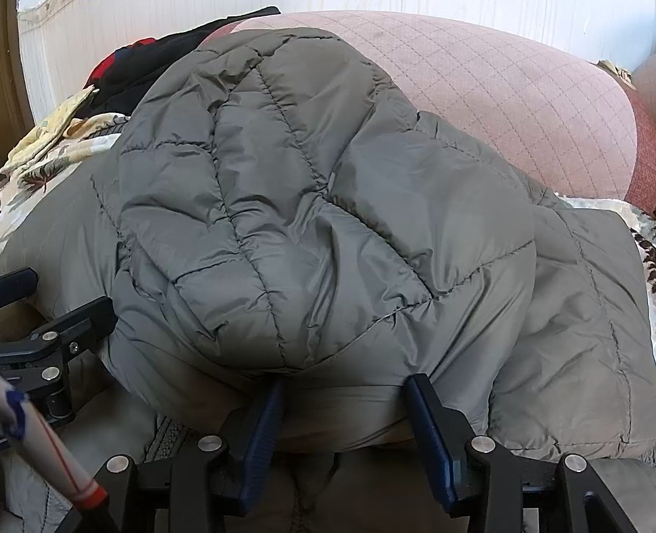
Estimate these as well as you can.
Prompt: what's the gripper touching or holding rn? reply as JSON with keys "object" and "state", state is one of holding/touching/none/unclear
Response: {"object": "grey quilted jacket", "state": "unclear"}

Prompt: Which of the large grey quilted jacket at (324, 197) and the surface at (534, 53) is at the greater distance from the camera?
Response: surface at (534, 53)

Prompt: please estimate depth for the surface at (480, 453)
(in centimeters)
Response: 6.3

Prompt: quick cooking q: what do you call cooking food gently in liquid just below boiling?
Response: Simmering

Prompt: how far away is the large grey quilted jacket at (324, 197) from the surface at (575, 266)
(in centimeters)
Response: 14.2

Prompt: Need the farther of the surface at (213, 281) and the surface at (450, 176) from the camera.
Response: surface at (450, 176)

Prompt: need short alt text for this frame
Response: Black gripper jaws at a grey quilted jacket

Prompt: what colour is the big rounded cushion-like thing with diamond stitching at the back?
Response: Pale pink

